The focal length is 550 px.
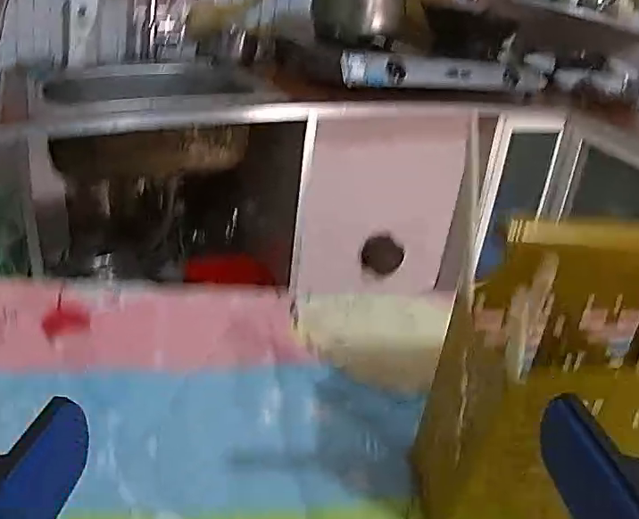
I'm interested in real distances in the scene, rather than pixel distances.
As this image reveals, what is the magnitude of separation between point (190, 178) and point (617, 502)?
1.57m

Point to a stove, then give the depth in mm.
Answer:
(428,64), 1272 mm

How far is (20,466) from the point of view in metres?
0.08

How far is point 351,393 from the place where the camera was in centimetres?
37.0

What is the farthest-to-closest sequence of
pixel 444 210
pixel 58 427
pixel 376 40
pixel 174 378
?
pixel 444 210 → pixel 376 40 → pixel 174 378 → pixel 58 427

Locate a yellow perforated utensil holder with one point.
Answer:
[562,385]

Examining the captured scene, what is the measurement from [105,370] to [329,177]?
93.7 cm

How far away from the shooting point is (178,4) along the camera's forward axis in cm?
132.9

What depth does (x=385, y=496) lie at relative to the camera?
30.1cm

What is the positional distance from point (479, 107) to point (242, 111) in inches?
25.25

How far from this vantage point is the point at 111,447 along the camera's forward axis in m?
0.30

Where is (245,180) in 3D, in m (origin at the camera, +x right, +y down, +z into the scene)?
(-0.186, -0.200, 1.384)

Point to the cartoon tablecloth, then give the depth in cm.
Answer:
(170,412), 33.3 cm

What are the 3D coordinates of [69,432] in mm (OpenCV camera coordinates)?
(-50, 35, 100)

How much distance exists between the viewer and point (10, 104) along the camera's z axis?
2.986ft

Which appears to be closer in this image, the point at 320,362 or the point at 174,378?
the point at 174,378

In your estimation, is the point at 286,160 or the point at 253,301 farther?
the point at 286,160

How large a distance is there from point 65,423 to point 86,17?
1383mm

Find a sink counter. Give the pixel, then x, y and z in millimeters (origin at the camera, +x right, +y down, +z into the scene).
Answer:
[152,109], at (-303, -272, 944)

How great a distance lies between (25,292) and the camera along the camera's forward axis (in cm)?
41.4

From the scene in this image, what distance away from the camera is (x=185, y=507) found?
275mm
